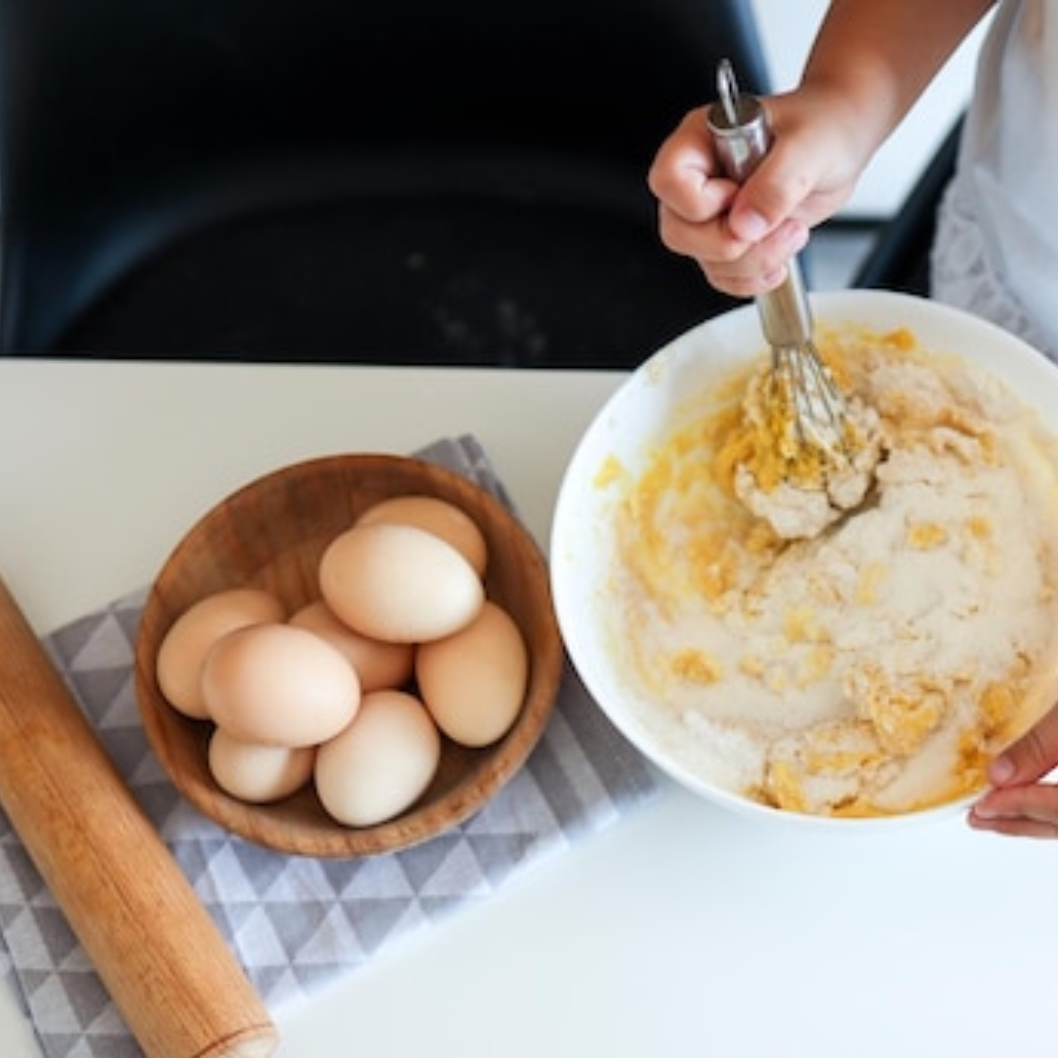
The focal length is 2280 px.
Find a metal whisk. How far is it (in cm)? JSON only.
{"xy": [788, 296], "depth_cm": 85.3}
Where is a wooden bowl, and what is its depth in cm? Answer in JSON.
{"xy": [287, 570], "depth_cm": 91.1}
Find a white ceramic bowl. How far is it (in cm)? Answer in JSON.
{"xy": [678, 401], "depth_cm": 92.4}
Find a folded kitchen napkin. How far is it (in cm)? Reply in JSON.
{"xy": [232, 868], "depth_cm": 86.7}
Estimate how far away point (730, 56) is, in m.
1.073
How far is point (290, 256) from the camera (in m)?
1.177
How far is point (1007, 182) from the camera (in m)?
1.000
